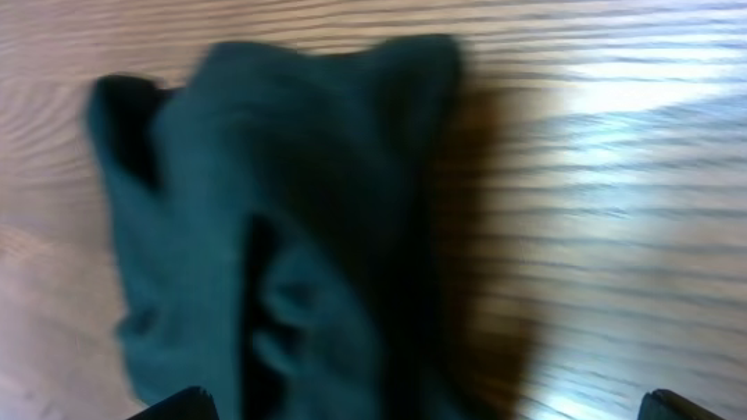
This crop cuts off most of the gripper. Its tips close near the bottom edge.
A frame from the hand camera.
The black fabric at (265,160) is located 84 mm from the end effector's fingertips.
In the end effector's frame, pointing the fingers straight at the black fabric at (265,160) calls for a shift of 47 mm left and 39 mm up.
